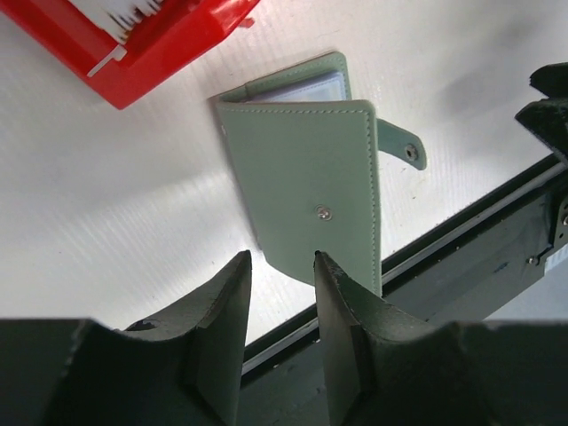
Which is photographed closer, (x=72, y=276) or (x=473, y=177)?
(x=72, y=276)

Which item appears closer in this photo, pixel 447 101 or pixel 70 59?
pixel 70 59

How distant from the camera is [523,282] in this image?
38.9 cm

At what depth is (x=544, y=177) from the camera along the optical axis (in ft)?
1.061

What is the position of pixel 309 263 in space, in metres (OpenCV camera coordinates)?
(0.013, 0.026, 0.195)

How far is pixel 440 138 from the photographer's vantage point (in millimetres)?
241

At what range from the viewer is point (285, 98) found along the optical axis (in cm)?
17.8

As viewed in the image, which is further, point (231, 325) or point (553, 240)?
point (553, 240)

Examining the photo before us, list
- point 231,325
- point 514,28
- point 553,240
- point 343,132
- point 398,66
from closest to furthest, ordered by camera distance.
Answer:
point 231,325
point 343,132
point 398,66
point 514,28
point 553,240

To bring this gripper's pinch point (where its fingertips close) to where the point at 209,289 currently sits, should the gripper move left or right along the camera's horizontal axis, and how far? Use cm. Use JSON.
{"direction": "left", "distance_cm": 2.0}

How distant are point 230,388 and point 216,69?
0.136 meters

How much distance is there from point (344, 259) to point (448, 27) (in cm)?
14.8

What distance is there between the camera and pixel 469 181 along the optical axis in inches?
10.96

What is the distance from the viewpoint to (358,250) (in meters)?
0.163

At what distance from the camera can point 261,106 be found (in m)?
0.152

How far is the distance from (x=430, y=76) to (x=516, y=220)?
0.200 metres

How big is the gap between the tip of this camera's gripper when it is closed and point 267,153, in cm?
5.1

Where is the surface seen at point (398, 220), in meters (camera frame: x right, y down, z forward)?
(0.086, 0.003, 0.265)

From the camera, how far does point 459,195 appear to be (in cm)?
28.1

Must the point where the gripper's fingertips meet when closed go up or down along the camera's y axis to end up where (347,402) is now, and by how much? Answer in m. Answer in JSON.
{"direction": "down", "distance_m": 0.022}

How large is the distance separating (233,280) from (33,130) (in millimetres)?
114

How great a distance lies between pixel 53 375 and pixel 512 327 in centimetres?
4.2

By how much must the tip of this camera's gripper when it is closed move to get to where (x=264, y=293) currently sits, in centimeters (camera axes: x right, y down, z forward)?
(-1.4, 3.7, 9.4)

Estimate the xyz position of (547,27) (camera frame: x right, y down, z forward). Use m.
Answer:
(0.180, -0.130, 0.238)

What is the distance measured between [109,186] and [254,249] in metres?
0.092

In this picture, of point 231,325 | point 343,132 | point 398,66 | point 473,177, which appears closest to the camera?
point 231,325

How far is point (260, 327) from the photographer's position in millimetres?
259
